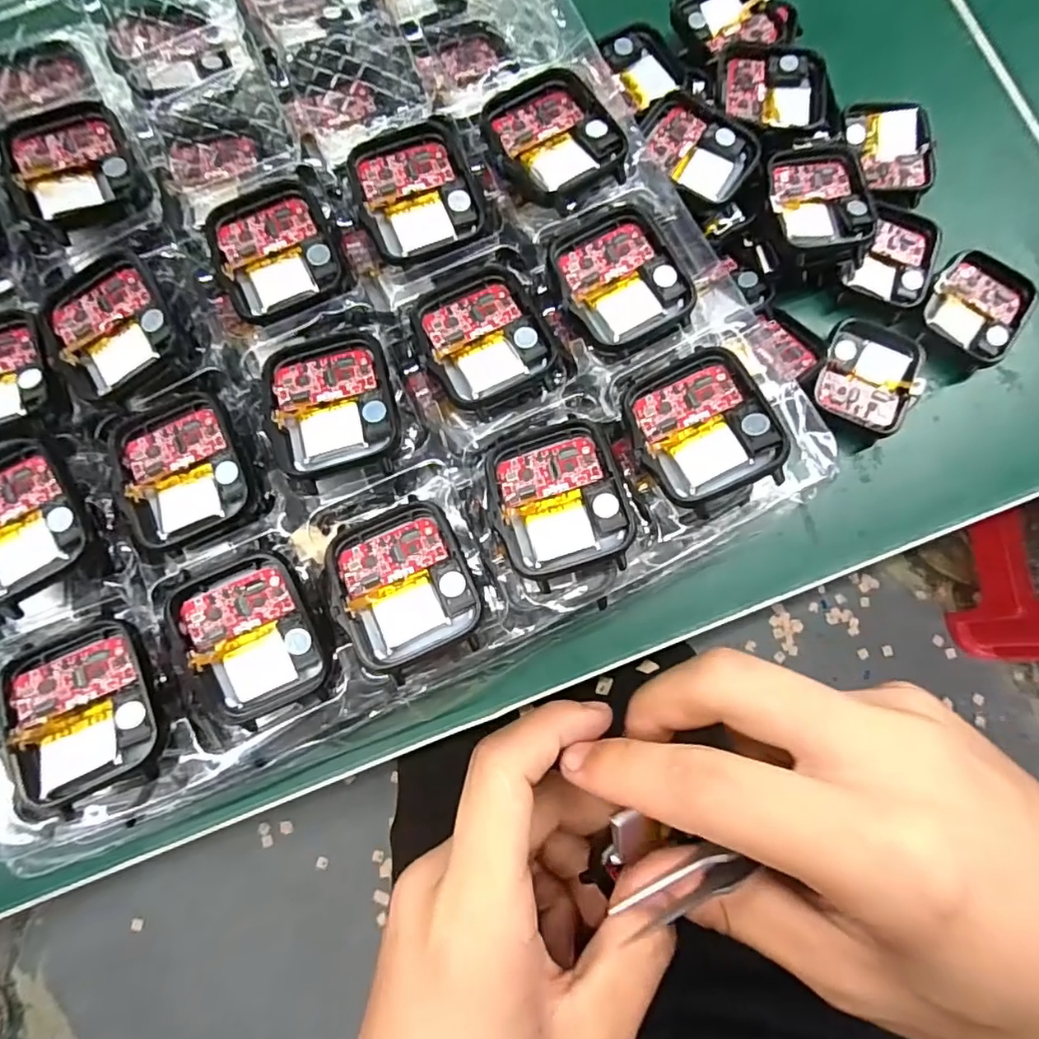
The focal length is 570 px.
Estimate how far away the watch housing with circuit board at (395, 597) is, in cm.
16.3
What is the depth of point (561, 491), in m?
0.162
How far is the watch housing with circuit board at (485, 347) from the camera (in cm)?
17.9
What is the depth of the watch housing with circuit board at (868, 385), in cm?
22.7
